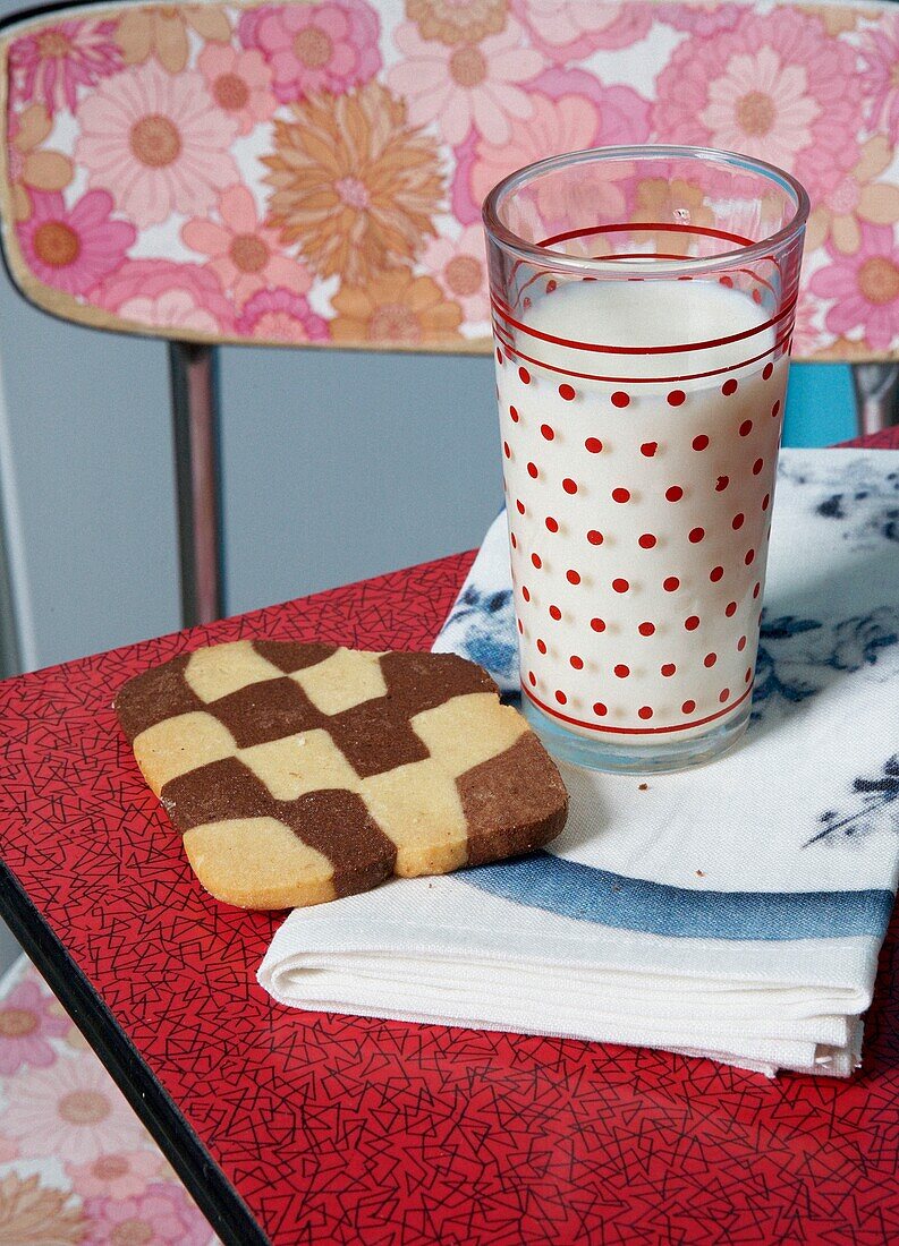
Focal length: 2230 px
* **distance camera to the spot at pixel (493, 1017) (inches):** 18
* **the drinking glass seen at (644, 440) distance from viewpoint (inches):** 18
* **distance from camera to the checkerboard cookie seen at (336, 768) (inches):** 19
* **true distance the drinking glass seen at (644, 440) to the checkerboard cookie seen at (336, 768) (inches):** 4
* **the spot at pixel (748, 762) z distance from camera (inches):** 20
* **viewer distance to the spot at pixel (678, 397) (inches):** 18
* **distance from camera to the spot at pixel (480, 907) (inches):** 18
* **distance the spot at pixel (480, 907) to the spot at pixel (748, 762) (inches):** 3
